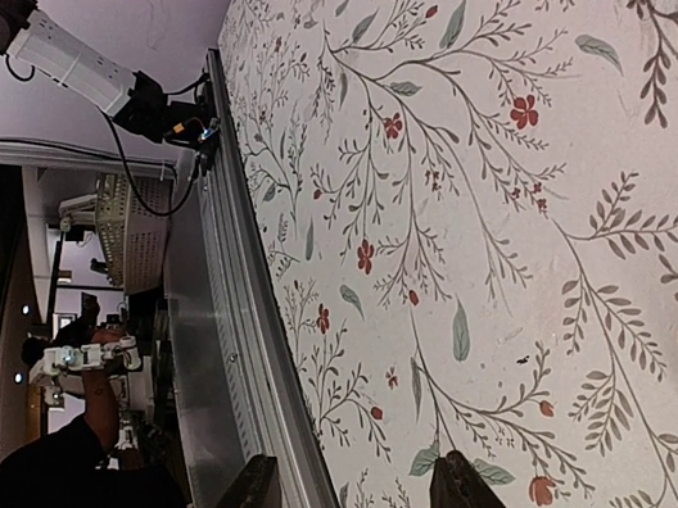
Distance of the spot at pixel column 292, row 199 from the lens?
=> Maybe 0.343 m.
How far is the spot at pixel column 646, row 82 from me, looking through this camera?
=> The depth is 0.107 m.
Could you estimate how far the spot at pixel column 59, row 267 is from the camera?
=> Its depth is about 3.613 m.
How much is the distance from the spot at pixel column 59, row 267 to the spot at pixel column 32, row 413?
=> Estimated: 1.545 m.
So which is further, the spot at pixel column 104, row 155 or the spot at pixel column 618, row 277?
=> The spot at pixel column 104, row 155, it's more distant.
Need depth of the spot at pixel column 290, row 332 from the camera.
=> The spot at pixel column 290, row 332 sits about 0.331 m away.
